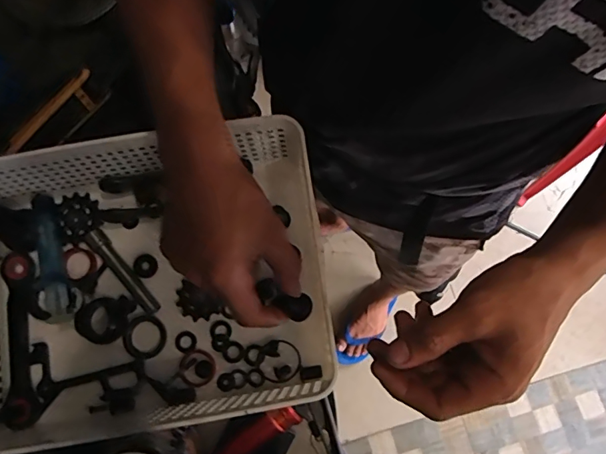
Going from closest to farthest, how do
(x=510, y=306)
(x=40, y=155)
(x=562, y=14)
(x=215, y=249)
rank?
1. (x=562, y=14)
2. (x=510, y=306)
3. (x=215, y=249)
4. (x=40, y=155)

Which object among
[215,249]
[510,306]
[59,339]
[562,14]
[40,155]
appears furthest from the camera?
[59,339]

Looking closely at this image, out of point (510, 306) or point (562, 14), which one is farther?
point (510, 306)

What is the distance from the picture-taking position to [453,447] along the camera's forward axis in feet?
3.962

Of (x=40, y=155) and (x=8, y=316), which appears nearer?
(x=40, y=155)

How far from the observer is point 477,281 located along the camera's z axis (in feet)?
0.963

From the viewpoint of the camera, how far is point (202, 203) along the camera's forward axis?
337 mm

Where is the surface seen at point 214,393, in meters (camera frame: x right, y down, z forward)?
(-0.083, 0.160, 0.437)

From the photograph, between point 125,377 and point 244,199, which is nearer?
point 244,199

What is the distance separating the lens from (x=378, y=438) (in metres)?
1.237

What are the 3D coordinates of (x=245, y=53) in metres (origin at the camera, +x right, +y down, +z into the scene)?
(-0.072, -0.224, 0.617)

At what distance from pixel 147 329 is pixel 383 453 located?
1.004 m

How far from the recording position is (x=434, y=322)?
28.5 cm

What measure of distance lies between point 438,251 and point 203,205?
34.1cm

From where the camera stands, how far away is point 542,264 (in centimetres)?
27.8

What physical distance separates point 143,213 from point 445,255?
364 millimetres

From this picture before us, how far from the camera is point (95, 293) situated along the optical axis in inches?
18.10

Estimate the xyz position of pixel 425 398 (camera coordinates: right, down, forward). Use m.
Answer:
(0.078, 0.109, 0.286)

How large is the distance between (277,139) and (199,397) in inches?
10.07

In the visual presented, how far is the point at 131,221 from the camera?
471 millimetres

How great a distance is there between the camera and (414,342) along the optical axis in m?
0.283

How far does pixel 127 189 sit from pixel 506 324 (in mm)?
372

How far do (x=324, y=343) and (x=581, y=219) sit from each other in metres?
0.243
